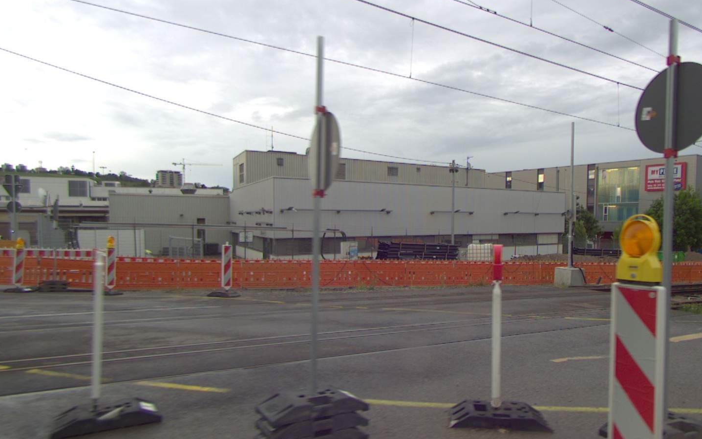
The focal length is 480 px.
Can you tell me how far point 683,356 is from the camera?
6.30 m

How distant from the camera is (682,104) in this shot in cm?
312

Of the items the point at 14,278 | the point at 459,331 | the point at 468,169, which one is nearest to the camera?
the point at 459,331

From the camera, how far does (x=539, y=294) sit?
1328cm

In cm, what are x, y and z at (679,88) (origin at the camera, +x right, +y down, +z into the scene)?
(190, -73, 274)

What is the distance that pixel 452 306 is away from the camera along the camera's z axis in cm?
1043

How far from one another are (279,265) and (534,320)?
36.8ft

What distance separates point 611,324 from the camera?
2.64 m

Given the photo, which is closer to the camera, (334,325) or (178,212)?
(334,325)

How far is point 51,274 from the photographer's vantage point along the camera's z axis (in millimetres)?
16051

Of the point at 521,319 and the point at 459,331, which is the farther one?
the point at 521,319

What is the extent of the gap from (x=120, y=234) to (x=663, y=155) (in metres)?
35.2

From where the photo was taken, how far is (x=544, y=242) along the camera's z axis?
53.7 metres

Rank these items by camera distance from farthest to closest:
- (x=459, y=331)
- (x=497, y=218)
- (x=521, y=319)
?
(x=497, y=218)
(x=521, y=319)
(x=459, y=331)

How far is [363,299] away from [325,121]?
8.25 metres

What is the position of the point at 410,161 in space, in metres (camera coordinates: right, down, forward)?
(7.55, -7.05, 60.82)

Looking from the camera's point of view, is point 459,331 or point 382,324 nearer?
point 459,331

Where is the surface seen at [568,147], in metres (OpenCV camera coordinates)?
(9.17, -2.91, 20.01)

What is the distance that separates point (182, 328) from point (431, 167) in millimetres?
57072

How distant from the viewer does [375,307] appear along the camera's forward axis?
33.7 feet

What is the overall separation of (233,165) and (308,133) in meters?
53.1

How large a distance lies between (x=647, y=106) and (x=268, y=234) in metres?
36.4

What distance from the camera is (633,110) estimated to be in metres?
3.07
